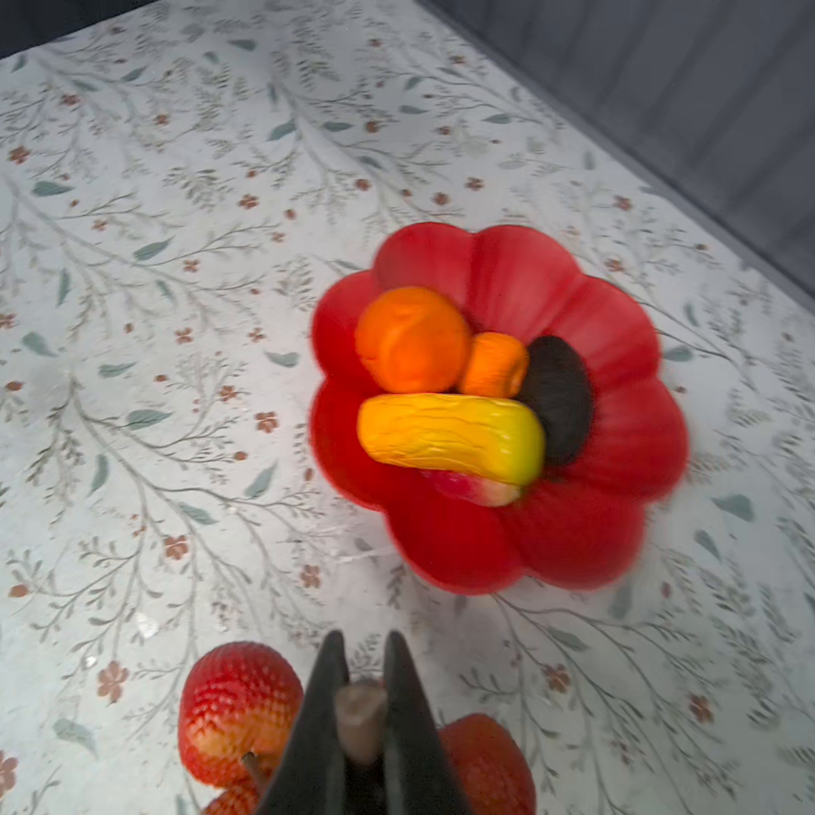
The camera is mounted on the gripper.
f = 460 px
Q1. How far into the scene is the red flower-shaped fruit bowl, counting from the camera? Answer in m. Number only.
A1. 0.292

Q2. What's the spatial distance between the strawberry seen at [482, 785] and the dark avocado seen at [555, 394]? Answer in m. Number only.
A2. 0.235

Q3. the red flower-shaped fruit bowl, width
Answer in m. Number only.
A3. 0.242

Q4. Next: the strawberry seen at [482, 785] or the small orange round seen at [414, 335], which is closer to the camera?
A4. strawberry

